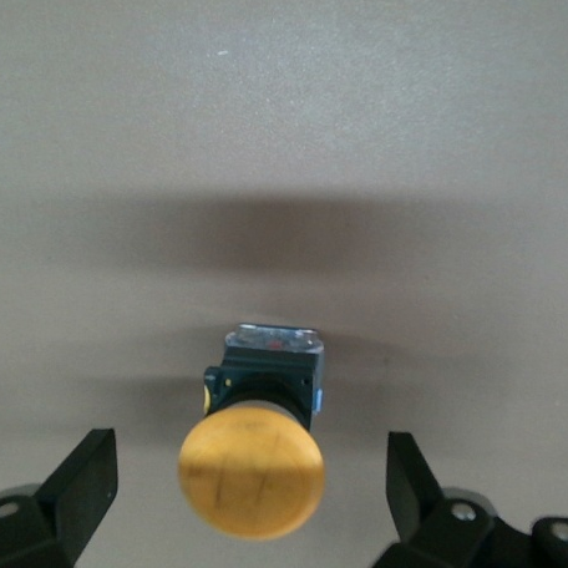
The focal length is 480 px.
The gap between the jaw tips and the yellow cap at pixel x=250, y=468 is about 44 millimeters.
